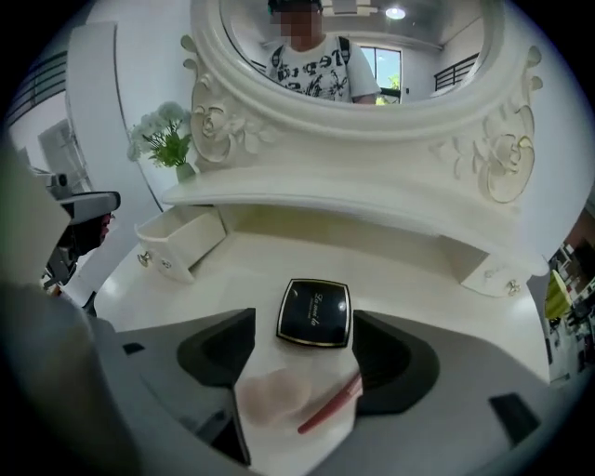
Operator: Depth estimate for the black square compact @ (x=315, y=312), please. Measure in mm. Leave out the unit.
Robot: 123
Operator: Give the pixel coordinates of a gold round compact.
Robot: not in the image
